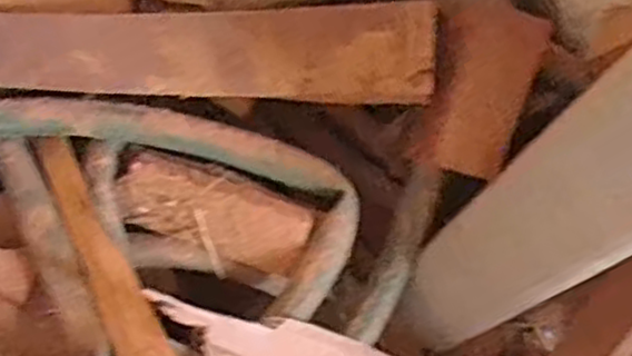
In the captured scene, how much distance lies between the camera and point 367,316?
0.410 meters

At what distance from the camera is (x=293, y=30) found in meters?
0.376

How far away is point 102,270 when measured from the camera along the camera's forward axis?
14.68 inches

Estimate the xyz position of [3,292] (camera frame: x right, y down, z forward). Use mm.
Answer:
(-155, 56, 383)

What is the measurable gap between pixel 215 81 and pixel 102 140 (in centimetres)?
7.2

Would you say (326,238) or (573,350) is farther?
(573,350)

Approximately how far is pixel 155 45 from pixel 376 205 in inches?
7.10

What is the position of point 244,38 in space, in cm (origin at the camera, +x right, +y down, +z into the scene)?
(-3.3, -6.4, 37.5)

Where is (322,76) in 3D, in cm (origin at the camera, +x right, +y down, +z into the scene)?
(0.2, -4.7, 38.1)

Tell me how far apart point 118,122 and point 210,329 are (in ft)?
0.407

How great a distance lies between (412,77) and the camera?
0.379 m

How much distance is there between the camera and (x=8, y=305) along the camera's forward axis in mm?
386

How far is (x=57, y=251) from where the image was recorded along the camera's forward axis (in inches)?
15.09

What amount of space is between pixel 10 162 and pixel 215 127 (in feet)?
0.354

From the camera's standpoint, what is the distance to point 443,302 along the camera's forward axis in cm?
41.8

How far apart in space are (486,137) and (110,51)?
0.587 feet

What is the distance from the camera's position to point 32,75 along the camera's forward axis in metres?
0.385

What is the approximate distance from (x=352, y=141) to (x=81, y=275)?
0.628ft

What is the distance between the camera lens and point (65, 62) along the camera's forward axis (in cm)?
38.2

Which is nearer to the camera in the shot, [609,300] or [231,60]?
[231,60]
